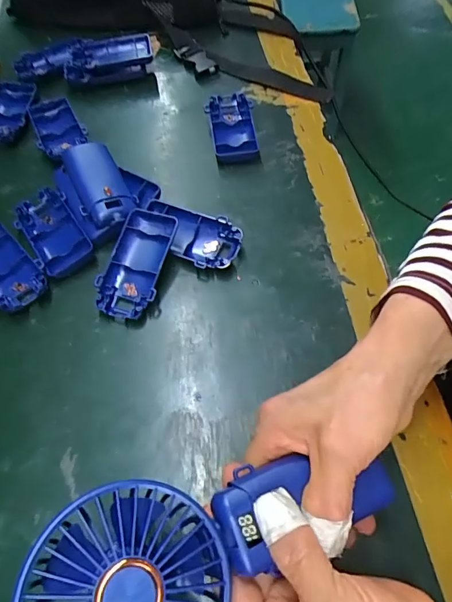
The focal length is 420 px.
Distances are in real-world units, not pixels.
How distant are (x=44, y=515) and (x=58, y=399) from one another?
0.08 metres

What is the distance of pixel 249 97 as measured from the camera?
1.560ft

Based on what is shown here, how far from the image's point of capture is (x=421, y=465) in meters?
0.28

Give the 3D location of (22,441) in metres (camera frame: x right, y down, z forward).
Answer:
(-0.142, 0.098, 0.290)

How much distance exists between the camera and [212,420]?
0.972 feet

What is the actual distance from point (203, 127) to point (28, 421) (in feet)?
1.11

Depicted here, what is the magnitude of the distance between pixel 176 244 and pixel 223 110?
0.19 metres

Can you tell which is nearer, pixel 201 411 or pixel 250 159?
pixel 201 411

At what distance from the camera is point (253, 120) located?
44.3 cm

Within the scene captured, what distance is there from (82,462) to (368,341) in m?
0.20

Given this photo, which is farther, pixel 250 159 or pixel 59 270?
pixel 250 159

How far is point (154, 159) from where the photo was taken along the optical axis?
1.407 feet

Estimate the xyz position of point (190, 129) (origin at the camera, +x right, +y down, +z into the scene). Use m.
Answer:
(-0.040, -0.190, 0.458)

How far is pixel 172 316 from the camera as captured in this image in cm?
34.0

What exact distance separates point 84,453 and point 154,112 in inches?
14.88

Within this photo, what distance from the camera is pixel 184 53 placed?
525mm

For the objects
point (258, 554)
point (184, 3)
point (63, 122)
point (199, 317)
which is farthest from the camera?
point (184, 3)

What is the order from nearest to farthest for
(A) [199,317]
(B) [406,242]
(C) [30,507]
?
(C) [30,507] < (A) [199,317] < (B) [406,242]

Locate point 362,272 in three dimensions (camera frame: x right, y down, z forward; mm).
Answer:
(115, -24, 350)

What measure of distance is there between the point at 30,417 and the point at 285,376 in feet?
0.61

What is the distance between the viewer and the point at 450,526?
26.0cm

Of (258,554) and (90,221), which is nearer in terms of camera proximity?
(258,554)

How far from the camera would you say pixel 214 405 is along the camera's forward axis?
301mm
